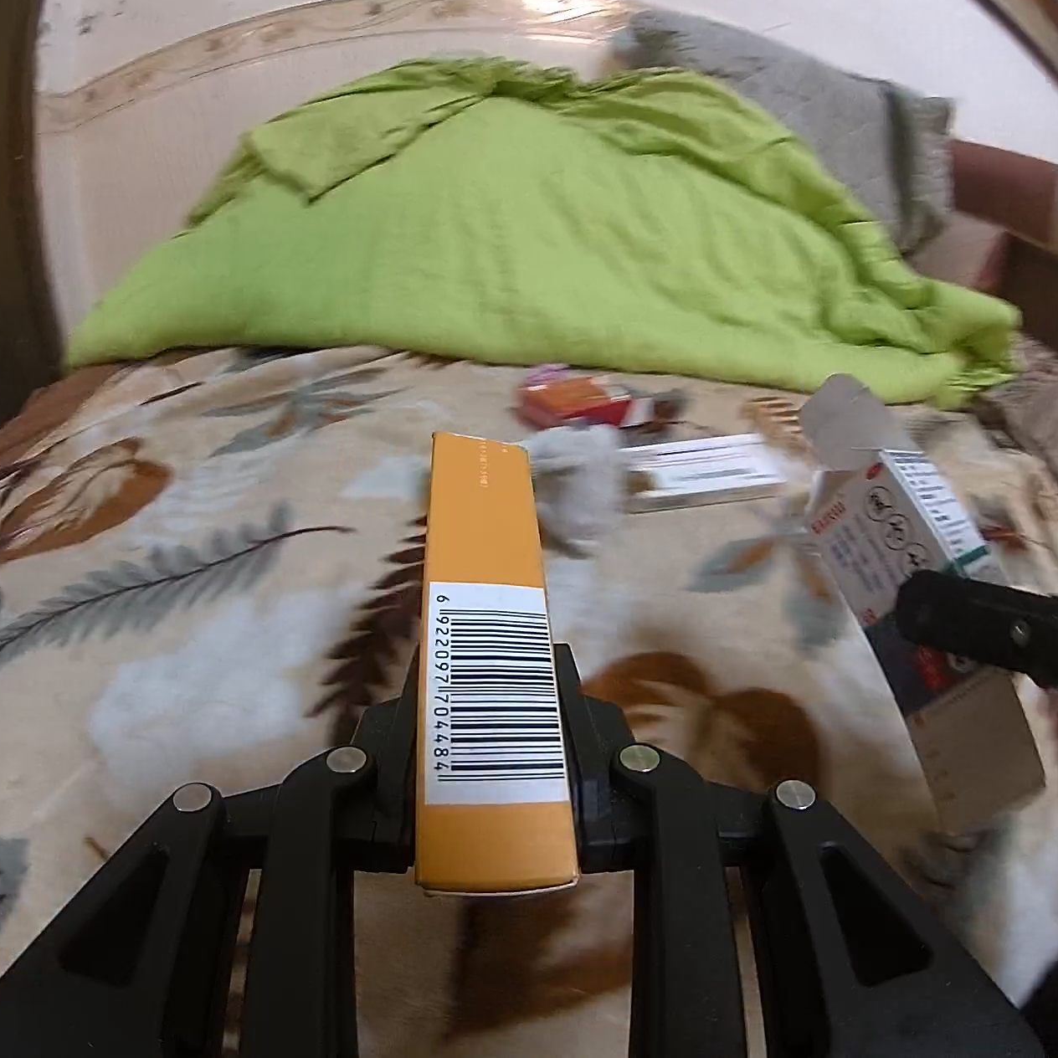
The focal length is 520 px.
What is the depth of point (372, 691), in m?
0.184
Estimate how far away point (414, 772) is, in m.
0.078
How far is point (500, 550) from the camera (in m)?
0.106
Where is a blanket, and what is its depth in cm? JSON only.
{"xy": [494, 209], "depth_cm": 47.2}
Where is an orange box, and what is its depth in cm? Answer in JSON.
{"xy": [494, 795], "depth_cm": 7.2}
